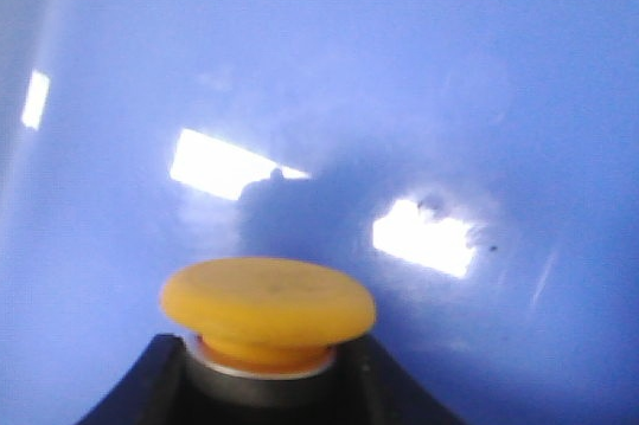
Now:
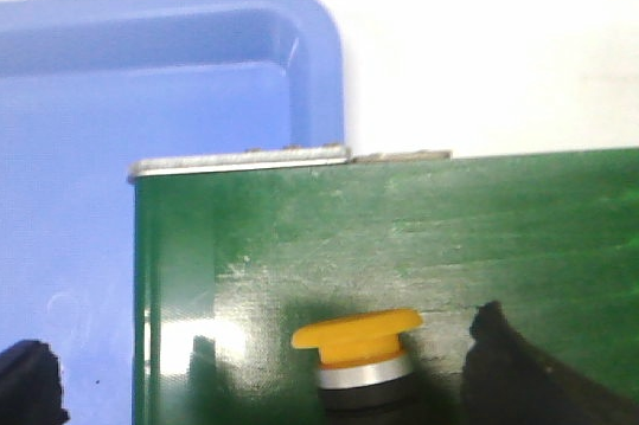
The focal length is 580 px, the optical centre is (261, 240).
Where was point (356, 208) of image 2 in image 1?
out of view
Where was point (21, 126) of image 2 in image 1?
out of view
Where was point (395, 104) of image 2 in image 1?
out of view
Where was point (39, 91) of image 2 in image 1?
out of view
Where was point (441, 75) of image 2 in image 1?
out of view
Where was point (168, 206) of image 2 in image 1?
out of view
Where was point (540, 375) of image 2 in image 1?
on the gripper
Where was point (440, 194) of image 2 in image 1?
out of view
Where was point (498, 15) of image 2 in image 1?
out of view
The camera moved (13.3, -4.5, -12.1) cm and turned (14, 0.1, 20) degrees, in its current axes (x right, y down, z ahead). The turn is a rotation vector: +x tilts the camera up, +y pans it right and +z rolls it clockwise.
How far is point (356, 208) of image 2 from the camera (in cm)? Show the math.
Match in image 1: out of view, so can't triangulate
Depth ~ 20.1 cm
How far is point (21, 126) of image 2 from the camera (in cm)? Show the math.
Match in image 1: out of view, so can't triangulate
Depth ~ 29.0 cm
